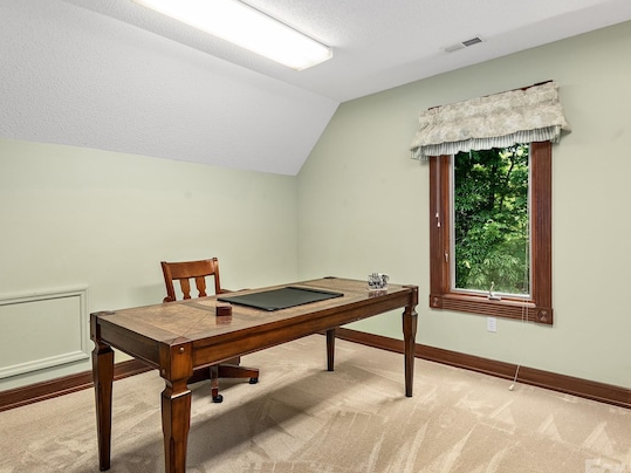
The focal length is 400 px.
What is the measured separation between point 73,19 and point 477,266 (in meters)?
3.14

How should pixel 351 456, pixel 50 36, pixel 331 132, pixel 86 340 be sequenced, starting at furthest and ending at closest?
1. pixel 331 132
2. pixel 86 340
3. pixel 50 36
4. pixel 351 456

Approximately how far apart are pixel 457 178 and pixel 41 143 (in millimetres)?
3044

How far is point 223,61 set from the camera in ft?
9.62

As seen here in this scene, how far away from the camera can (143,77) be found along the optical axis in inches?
109

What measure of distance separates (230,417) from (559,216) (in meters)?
2.52

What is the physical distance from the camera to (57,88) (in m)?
2.54

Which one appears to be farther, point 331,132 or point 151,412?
point 331,132

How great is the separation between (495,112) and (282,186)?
2260mm

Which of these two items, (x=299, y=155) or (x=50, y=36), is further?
(x=299, y=155)

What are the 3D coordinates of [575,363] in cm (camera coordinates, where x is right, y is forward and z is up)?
(176, 258, -86)

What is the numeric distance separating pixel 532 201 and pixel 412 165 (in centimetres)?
102

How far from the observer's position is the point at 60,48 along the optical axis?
2364 millimetres

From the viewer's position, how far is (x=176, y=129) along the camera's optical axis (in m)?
3.22

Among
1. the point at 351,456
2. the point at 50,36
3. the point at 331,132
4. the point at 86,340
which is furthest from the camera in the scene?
the point at 331,132

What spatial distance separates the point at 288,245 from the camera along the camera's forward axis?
14.4ft

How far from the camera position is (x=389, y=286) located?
8.70 feet

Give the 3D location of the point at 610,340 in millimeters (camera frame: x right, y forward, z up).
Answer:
(1897, 2448, -666)

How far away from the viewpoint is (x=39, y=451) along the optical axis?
80.4 inches

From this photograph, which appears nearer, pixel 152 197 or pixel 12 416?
pixel 12 416

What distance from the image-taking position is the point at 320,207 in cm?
421

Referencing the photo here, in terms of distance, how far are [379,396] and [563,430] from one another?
1070 millimetres

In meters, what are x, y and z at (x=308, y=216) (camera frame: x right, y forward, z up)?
(-0.07, 4.35, 0.22)
